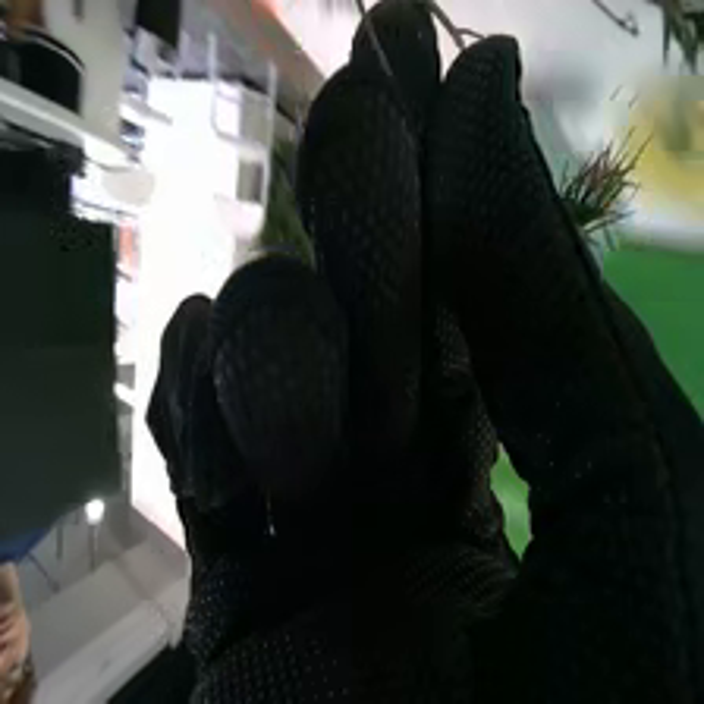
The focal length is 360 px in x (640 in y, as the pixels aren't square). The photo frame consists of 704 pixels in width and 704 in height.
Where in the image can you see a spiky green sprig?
[605, 180]

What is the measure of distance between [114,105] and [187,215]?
1.060 m

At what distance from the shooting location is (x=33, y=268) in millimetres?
693

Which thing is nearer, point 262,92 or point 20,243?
point 20,243

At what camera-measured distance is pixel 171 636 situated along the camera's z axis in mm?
2624

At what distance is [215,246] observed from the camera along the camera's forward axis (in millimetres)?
2704

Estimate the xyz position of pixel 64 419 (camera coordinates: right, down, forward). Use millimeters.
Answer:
(-624, 85, 754)

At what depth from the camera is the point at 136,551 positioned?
3.073m

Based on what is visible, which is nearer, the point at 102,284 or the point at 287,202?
the point at 102,284

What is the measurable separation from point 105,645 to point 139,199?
1.797 m

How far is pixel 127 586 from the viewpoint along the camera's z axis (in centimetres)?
282.5

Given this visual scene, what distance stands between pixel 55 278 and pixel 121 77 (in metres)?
1.349

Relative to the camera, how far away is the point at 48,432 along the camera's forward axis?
732mm

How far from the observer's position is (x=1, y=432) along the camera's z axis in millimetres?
673

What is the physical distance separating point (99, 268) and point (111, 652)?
2352 mm

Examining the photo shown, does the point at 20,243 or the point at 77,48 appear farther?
the point at 77,48

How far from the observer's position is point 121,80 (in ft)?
5.744

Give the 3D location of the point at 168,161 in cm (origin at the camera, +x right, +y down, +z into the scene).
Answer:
(-151.2, -85.2, 284.9)
